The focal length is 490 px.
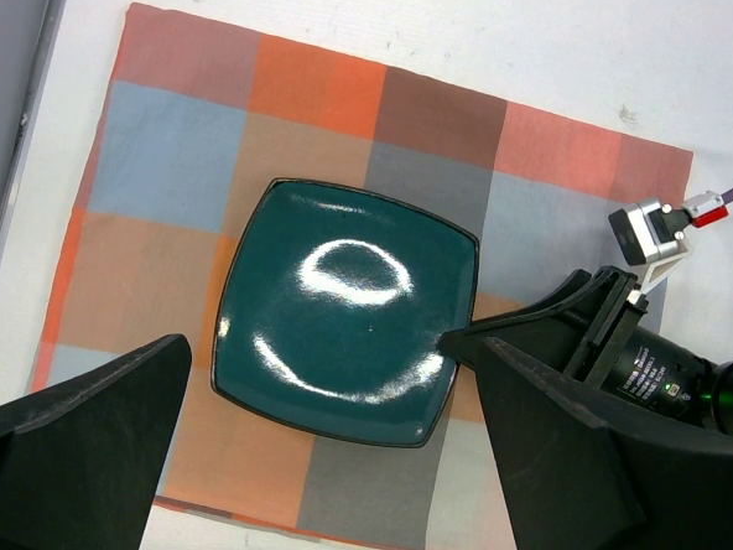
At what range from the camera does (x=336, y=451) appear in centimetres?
36.8

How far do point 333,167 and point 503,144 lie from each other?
0.143 meters

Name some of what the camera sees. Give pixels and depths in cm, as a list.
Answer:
- checked placemat (183, 148): 37.7 cm
- teal square plate (344, 307): 36.3 cm

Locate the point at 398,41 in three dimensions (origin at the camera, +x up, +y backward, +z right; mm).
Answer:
(196, -411, 26)

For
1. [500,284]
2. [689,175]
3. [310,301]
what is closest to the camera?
[310,301]

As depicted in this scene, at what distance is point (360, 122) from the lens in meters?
0.397

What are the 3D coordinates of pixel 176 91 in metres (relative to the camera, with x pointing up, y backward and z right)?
(0.145, -0.380, -0.151)

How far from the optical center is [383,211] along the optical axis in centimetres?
37.2

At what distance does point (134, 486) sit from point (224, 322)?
246 millimetres

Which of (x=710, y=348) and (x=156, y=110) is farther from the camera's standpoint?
(x=710, y=348)

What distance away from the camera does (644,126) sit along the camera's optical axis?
43.0 cm

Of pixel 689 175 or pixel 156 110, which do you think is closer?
pixel 156 110

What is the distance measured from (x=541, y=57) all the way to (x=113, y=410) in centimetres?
44.1

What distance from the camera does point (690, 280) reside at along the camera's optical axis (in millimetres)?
420

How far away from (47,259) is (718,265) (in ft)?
1.821

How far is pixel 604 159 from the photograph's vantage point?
0.418m

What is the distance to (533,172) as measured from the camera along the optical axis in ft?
1.345

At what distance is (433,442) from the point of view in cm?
37.8
